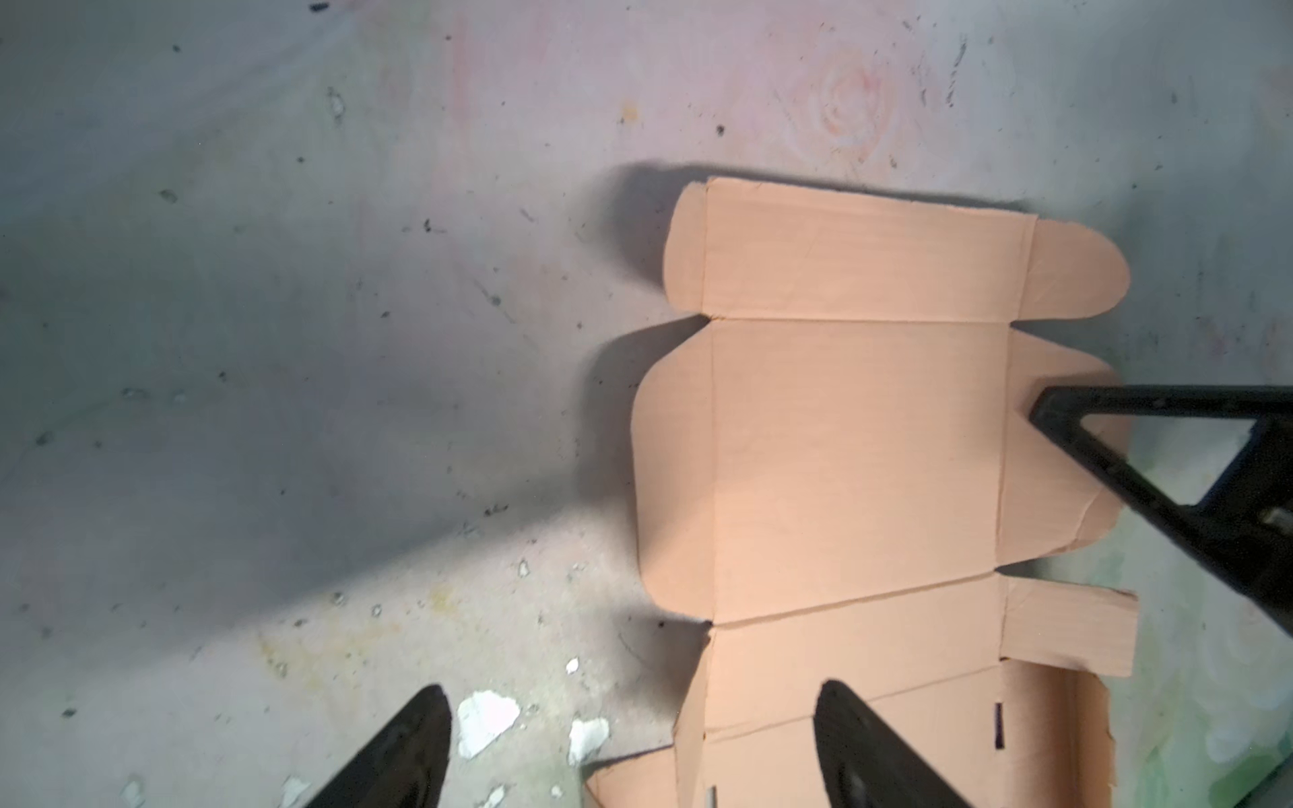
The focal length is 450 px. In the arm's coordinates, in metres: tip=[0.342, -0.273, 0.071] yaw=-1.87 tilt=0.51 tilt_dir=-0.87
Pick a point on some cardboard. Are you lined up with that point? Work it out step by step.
Cardboard: pixel (846, 469)
Where the gripper would land: (572, 596)
Error right in the image ≈ 0.104 m
Error up in the image ≈ 0.036 m
Image right, in the arm's axes = (cos(yaw), sin(yaw)) = (cos(-1.87), sin(-1.87)) = (-0.295, -0.956)
Image up, in the arm's axes = (-sin(yaw), cos(yaw)) = (0.956, -0.295)
Move = error right × image right + error up × image up = 0.104 × (-0.295, -0.956) + 0.036 × (0.956, -0.295) = (0.004, -0.110) m
New position = tip + move = (0.342, -0.273) + (0.004, -0.110) = (0.346, -0.383) m
Length of the move = √(0.004² + (-0.110)²) = 0.110 m
Lined up (within 0.02 m)? 0.110 ≥ 0.02, so no
